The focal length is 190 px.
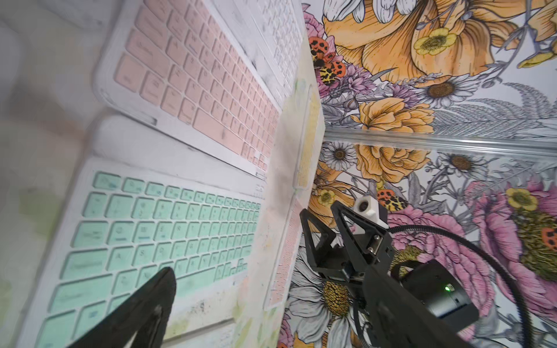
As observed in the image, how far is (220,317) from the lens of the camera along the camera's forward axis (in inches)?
10.60

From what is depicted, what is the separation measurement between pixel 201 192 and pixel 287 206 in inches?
11.09

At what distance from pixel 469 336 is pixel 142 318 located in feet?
2.504

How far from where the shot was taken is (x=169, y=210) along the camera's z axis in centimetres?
17.4

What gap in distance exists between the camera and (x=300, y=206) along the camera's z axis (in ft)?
1.804

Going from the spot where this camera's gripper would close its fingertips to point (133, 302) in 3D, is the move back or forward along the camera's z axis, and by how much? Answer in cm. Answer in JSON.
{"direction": "back", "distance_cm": 2.5}

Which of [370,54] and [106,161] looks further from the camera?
[370,54]

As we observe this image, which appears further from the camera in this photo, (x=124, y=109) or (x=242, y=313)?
(x=242, y=313)

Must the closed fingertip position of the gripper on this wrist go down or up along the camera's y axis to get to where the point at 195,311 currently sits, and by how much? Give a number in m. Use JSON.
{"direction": "down", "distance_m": 0.103}

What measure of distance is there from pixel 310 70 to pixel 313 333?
0.710 m

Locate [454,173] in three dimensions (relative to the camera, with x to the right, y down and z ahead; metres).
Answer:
(0.571, 0.015, 0.610)

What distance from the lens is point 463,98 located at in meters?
0.497

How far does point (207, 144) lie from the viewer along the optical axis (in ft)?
0.665

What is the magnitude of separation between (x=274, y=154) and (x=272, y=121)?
0.063 meters

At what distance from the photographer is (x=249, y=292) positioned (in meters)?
0.338

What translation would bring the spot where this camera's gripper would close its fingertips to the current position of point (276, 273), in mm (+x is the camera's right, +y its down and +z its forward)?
(9, 174, 351)

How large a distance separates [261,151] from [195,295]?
0.192m

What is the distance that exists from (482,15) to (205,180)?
526mm

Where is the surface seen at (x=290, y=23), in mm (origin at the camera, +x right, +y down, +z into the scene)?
(30, -231, 331)

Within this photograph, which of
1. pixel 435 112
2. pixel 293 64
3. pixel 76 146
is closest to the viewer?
pixel 76 146

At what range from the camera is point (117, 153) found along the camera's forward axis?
13.1 centimetres

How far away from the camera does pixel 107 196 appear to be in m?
0.129

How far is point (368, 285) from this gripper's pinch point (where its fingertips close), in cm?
4.6

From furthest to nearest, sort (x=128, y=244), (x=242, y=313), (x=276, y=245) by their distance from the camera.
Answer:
1. (x=276, y=245)
2. (x=242, y=313)
3. (x=128, y=244)

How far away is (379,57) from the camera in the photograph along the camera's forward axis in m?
0.460

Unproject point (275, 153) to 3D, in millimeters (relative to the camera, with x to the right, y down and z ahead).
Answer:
(6, -25, 363)

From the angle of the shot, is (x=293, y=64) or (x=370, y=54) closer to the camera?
(x=293, y=64)
